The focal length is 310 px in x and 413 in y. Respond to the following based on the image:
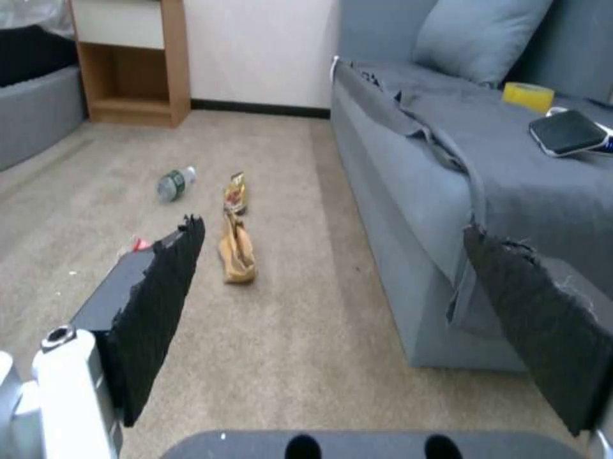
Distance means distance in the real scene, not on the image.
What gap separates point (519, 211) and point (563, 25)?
947 mm

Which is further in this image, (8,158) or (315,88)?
(315,88)

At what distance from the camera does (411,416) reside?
1.756 feet

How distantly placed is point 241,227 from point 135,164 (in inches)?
24.99

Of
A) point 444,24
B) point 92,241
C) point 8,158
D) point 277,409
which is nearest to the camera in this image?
point 277,409

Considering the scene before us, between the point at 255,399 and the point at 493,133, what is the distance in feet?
1.911

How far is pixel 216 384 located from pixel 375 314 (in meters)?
0.360

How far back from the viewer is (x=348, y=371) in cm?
59.0

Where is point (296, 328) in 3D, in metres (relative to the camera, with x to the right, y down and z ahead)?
(-0.021, 0.155, 0.658)

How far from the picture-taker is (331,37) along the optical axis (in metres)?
1.745

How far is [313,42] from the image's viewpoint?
5.739 ft

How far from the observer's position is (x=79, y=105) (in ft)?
4.672

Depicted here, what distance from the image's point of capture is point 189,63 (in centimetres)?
174.3

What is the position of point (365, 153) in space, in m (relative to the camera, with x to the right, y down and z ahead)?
(0.176, -0.173, 0.928)

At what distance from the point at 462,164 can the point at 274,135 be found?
48.24 inches

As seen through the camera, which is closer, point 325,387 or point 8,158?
point 325,387

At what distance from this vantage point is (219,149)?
4.548 feet

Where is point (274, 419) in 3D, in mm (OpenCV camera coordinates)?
(-53, 233, 508)

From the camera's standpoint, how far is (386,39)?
5.200ft

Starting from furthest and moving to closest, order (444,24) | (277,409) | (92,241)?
(444,24) → (92,241) → (277,409)

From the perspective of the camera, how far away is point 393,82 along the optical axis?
0.923 m

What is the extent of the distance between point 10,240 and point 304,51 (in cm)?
145.5

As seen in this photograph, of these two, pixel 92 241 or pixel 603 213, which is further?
pixel 92 241
